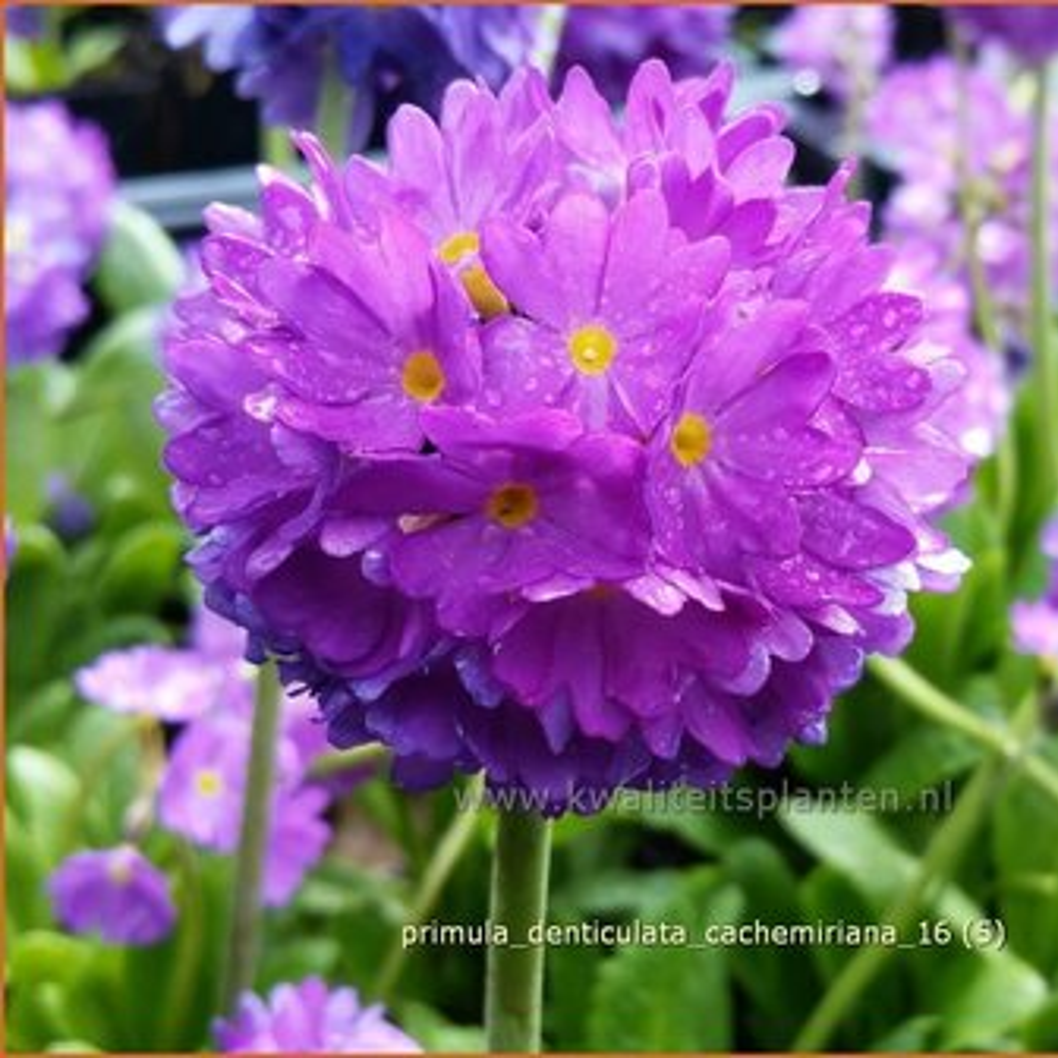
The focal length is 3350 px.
- the depth at the green stem at 1043,288? (in millimetres)
- 548 mm
- the depth at the spot at pixel 354,404? (in millimetres)
- 282 mm
- the depth at the spot at pixel 445,146? (in millimetres)
- 292 mm
